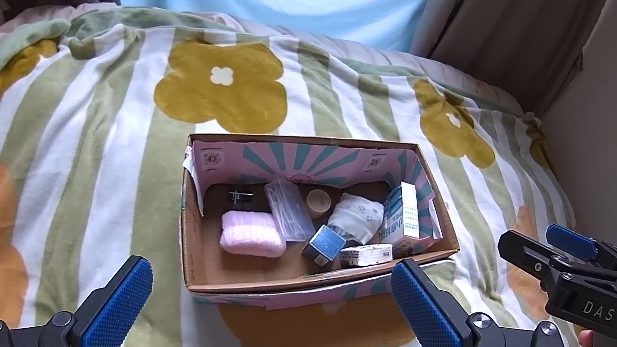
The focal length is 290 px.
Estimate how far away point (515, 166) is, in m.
0.607
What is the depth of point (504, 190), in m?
0.554
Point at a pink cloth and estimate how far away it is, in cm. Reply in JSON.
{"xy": [248, 232], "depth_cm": 35.1}
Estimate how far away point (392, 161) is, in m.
0.402
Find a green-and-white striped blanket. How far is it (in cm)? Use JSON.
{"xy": [50, 174], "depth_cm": 33.8}
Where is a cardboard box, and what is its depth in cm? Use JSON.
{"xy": [365, 168], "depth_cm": 40.9}
